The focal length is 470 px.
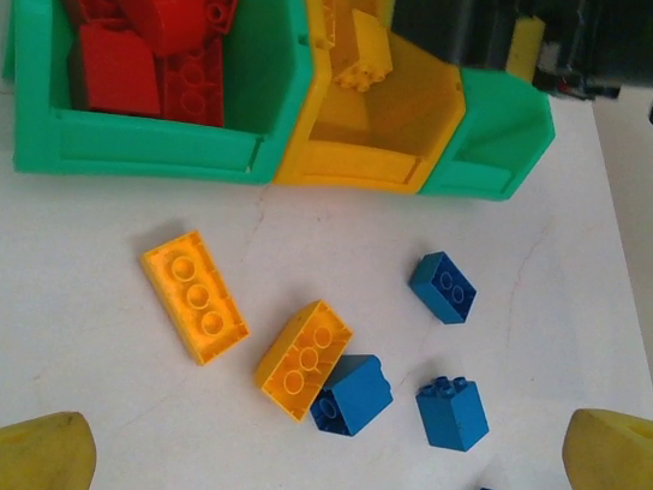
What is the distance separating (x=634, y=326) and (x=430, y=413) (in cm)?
42.8

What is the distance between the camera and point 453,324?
382 millimetres

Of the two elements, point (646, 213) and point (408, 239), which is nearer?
point (408, 239)

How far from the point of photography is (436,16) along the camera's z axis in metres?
0.19

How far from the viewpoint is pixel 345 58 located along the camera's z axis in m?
0.32

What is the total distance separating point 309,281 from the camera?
11.83 inches

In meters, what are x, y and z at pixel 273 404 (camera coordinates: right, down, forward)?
(-0.031, 0.092, 0.268)

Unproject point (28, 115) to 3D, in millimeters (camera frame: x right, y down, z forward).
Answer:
(-112, -48, 175)

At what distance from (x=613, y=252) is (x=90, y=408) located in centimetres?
62.5

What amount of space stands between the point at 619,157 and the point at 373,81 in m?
0.52

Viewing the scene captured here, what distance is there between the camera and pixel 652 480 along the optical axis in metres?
0.07

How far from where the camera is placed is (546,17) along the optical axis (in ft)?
0.59

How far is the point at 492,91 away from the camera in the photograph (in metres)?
0.41

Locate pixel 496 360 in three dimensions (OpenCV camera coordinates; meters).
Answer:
(0.148, 0.101, 0.408)

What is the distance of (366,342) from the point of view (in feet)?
1.05

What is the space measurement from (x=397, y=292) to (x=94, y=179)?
215mm

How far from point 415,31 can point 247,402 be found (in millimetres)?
203

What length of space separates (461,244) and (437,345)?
9.5cm

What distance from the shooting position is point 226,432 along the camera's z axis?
24.7 cm

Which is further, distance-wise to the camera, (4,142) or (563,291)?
(563,291)

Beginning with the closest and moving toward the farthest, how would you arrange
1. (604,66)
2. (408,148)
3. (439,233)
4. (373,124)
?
(604,66)
(408,148)
(373,124)
(439,233)

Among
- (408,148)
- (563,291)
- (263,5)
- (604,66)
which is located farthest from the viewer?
(563,291)

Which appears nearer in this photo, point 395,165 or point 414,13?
point 414,13
